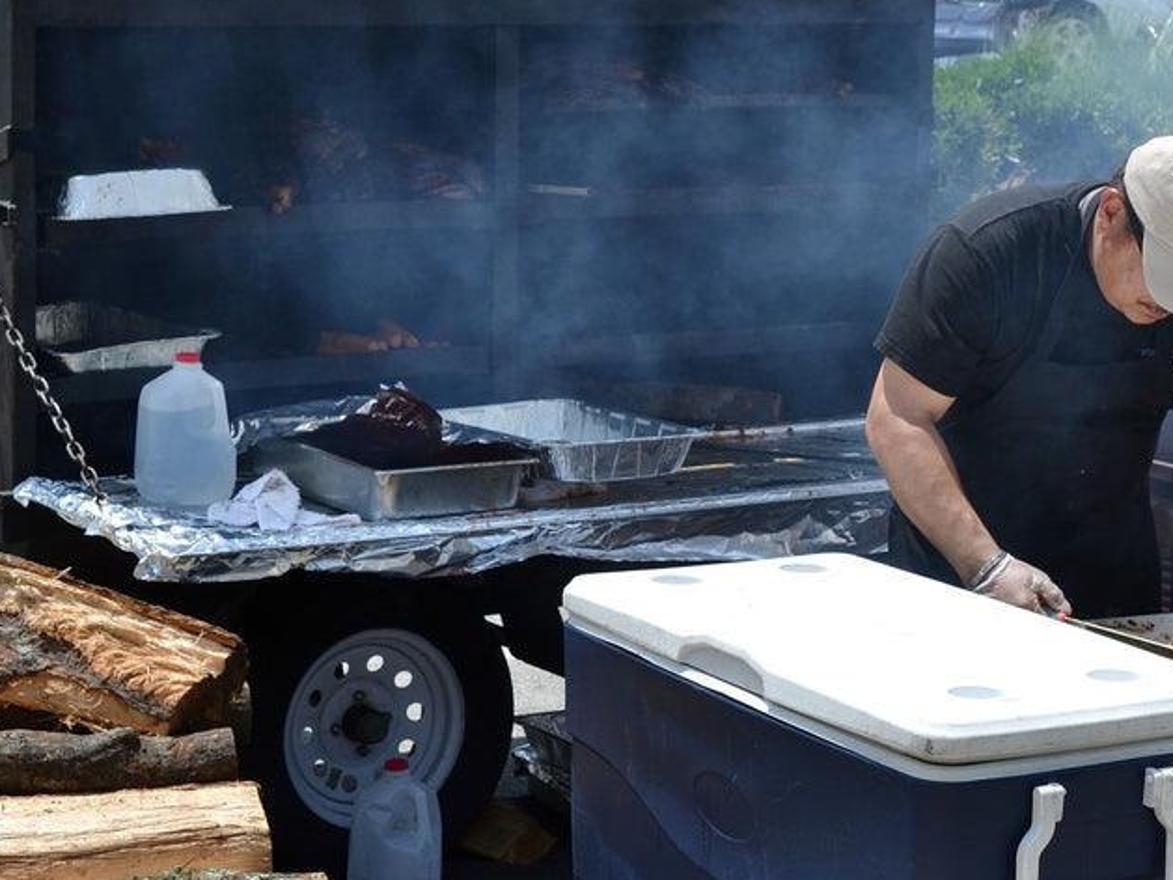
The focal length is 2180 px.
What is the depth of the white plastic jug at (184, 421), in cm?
419.9
